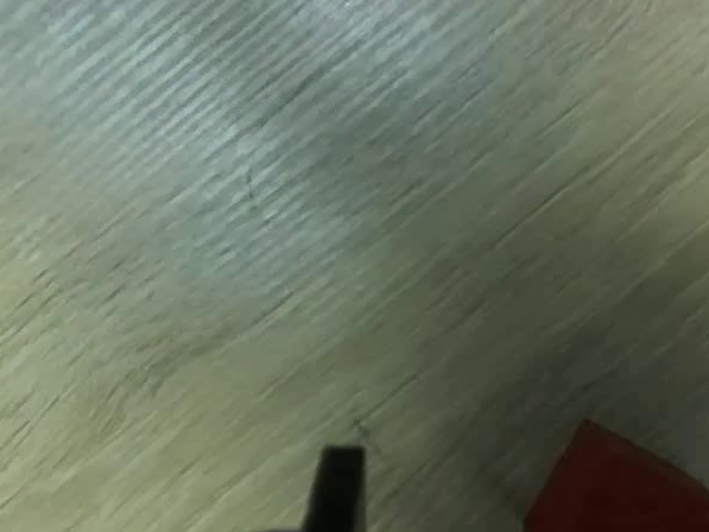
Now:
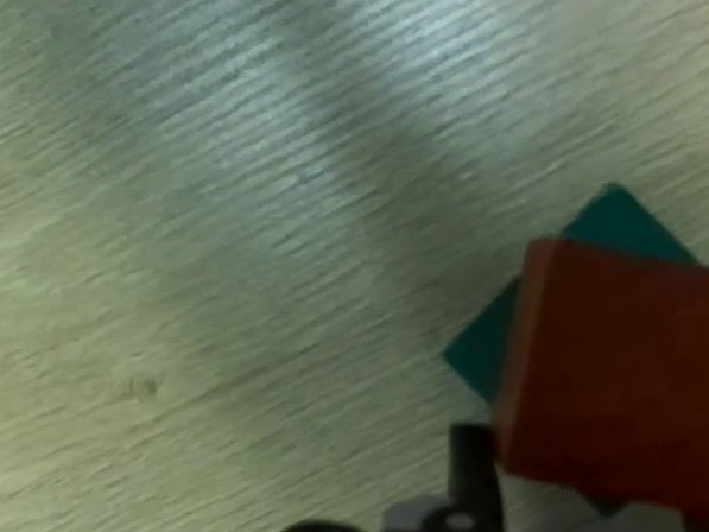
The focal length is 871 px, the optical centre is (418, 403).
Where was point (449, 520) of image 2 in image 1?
on the gripper
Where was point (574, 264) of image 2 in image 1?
moved
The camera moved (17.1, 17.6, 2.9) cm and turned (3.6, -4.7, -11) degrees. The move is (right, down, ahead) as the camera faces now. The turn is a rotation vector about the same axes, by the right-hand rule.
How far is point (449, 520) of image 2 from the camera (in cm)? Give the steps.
Match in image 1: it moves with the camera, so can't triangulate
Estimated depth: about 12.7 cm
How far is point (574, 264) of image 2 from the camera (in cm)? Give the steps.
Match in image 1: it moved, so can't triangulate
Estimated depth: about 15.4 cm
